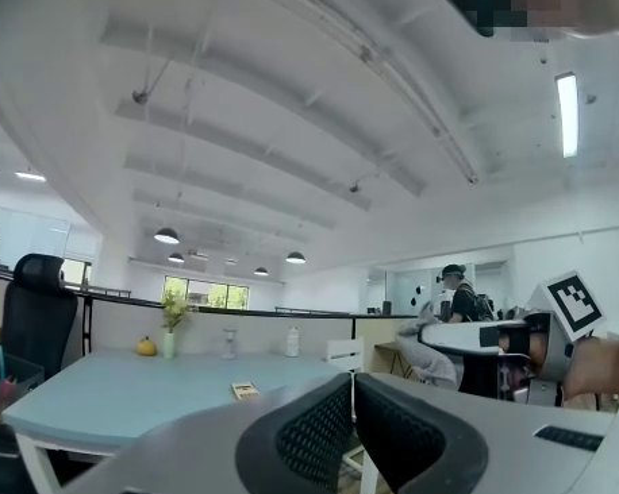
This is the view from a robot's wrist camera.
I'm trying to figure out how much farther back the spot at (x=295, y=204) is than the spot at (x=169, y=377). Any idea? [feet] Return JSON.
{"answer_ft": 16.0}
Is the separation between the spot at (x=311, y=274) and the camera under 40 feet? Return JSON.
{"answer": true}
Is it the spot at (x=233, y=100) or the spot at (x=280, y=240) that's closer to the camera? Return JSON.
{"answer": "spot at (x=233, y=100)"}
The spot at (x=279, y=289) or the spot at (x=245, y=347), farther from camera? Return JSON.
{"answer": "spot at (x=279, y=289)"}
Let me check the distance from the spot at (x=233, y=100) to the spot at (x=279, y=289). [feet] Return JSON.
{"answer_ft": 16.1}
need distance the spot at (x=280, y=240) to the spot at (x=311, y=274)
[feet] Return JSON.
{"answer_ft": 5.0}
